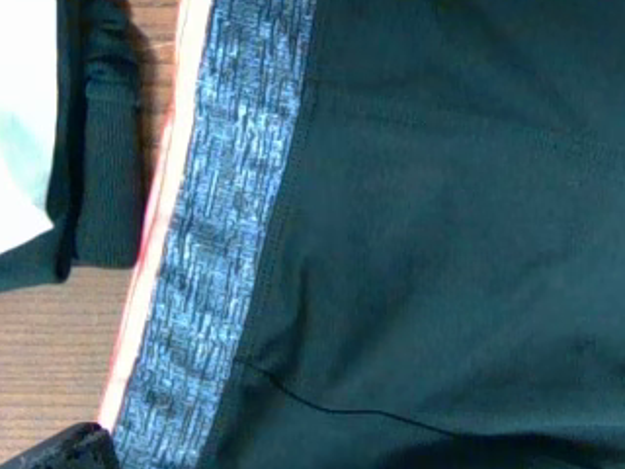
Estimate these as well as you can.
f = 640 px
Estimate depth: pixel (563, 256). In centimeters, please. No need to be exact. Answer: Pixel (563, 256) is at a depth of 24 centimeters.
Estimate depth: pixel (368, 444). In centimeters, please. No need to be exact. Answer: Pixel (368, 444) is at a depth of 26 centimeters.
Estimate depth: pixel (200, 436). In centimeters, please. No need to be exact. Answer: Pixel (200, 436) is at a depth of 27 centimeters.
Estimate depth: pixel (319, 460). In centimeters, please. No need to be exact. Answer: Pixel (319, 460) is at a depth of 26 centimeters.
